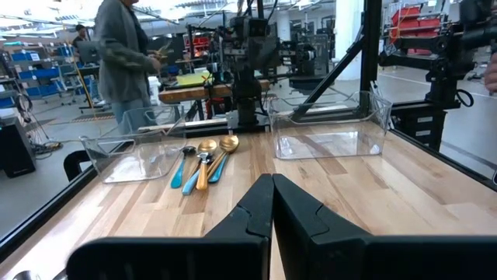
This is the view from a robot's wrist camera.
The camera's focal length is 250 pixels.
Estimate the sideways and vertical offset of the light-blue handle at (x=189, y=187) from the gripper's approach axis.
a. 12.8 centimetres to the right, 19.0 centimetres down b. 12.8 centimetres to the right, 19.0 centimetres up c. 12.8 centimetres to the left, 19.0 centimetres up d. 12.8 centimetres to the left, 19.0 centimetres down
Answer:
d
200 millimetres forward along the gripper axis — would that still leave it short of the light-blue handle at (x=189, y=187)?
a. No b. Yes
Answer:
b
